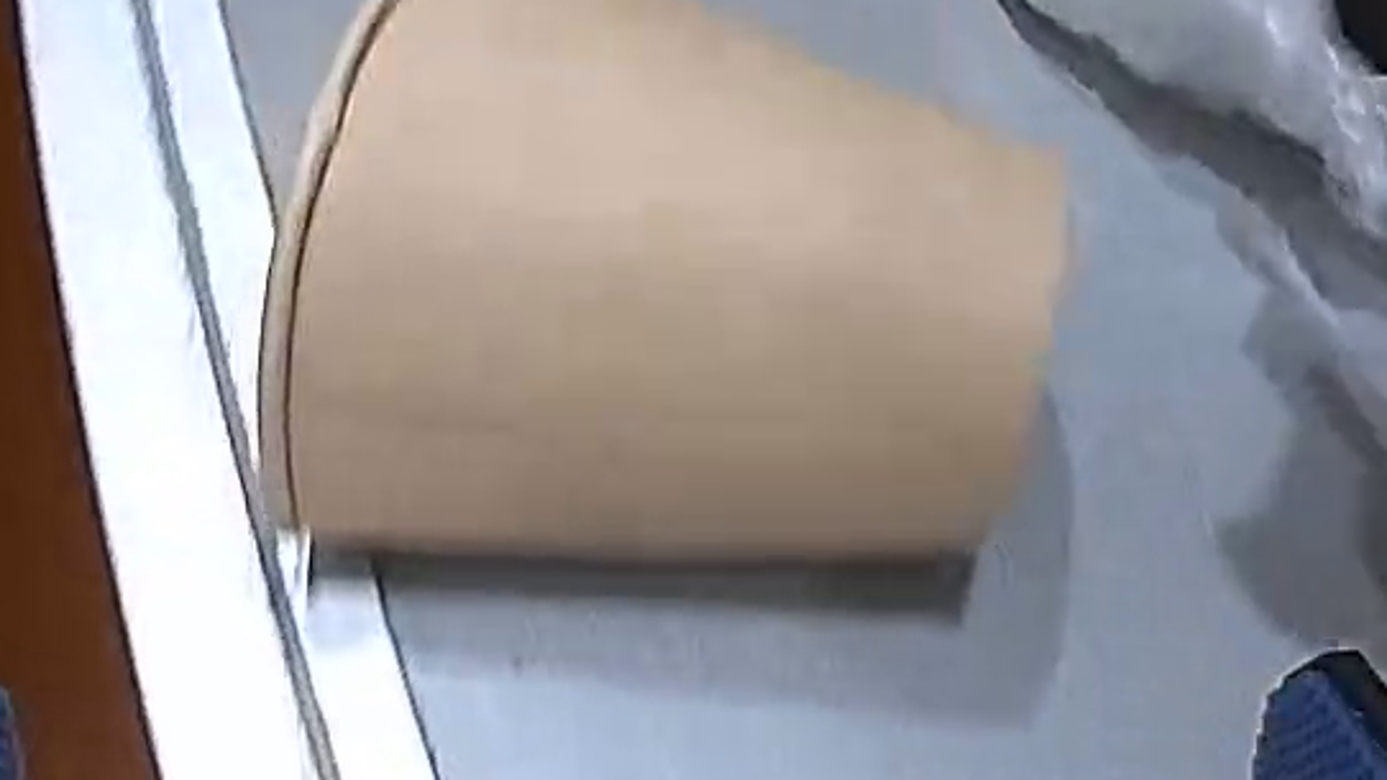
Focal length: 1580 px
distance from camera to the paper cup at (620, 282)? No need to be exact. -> 18 cm
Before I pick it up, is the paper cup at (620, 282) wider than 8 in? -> No
